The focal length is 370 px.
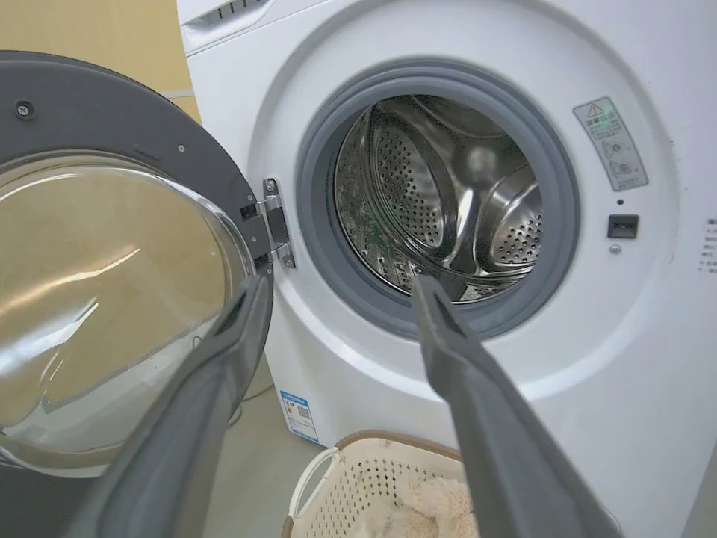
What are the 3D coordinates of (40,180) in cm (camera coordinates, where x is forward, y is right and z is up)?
(33.5, -31.7, 8.9)

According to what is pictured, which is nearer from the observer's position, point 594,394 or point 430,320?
point 430,320

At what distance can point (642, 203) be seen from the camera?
32.4cm

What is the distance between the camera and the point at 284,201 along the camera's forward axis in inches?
20.80

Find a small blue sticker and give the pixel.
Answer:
(300, 414)

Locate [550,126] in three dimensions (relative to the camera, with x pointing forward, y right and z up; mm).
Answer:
(337, 174, 129)

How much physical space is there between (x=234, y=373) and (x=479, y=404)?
0.177 ft

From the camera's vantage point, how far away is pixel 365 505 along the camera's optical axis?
0.60 m

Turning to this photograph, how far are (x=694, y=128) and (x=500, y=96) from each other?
14.7cm

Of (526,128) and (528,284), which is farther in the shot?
(528,284)

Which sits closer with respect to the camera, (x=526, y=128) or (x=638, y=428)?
(x=526, y=128)

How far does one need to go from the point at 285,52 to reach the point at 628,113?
35.5cm

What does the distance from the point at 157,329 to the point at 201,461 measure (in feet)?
1.37

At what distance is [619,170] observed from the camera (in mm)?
322

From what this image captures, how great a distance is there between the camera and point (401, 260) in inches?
33.42

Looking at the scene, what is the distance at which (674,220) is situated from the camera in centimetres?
30.8

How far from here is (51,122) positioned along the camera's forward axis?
336mm

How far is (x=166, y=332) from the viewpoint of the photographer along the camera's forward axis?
431mm
